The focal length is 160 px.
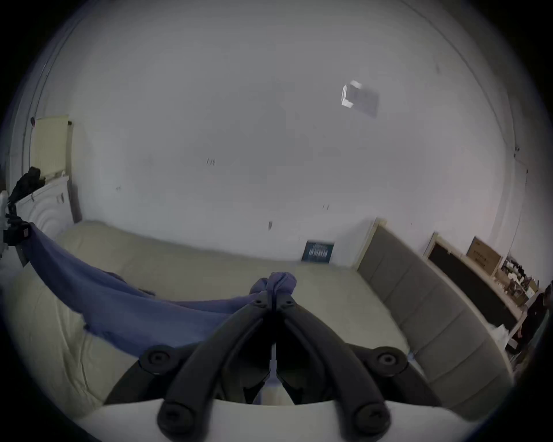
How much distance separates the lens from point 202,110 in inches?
23.21

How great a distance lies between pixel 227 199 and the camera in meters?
0.775

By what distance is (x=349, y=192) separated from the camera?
2.655 ft

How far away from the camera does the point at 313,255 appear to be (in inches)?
36.91

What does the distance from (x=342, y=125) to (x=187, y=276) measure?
974 mm

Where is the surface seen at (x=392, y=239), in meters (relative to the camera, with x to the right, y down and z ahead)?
(0.563, 0.088, 0.664)

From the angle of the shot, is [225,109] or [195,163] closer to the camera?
[225,109]

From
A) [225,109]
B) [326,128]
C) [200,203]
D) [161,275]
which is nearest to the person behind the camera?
[161,275]

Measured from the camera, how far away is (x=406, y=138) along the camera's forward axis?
69.0 cm

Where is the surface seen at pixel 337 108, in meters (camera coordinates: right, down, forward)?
(0.295, -0.544, 0.629)

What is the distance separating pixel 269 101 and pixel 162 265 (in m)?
0.868

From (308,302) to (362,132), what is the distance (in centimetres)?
83.7

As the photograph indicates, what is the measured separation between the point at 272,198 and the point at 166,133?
63.5 cm

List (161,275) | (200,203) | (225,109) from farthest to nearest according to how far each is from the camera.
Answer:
(200,203) → (225,109) → (161,275)

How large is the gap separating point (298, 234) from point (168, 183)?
2.455 feet

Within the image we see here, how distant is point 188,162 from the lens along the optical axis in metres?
0.682

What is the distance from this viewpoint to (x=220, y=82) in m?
0.542

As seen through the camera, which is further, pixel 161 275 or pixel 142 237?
pixel 142 237

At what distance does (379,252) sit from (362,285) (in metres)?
0.201

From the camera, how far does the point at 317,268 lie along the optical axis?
0.794 meters

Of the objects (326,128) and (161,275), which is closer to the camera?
(161,275)

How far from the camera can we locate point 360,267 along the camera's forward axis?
86.8 cm

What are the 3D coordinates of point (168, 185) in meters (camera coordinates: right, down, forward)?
(-0.551, -0.186, 0.711)
